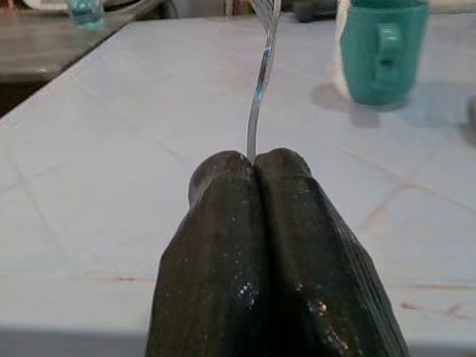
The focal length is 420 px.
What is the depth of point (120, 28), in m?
0.835
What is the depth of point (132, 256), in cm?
24.1
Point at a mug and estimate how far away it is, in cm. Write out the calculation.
Location: (386, 24)
Edges: (341, 41), (418, 56)
Size in the image = √((418 - 341)² + (56 - 41)²) = 78 px
Physical size ≈ 6.6 cm
Distance from the camera = focal length · physical size / size in the image = 420 · 6.6 / 78 = 35.5 cm
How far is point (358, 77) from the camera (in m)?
0.374
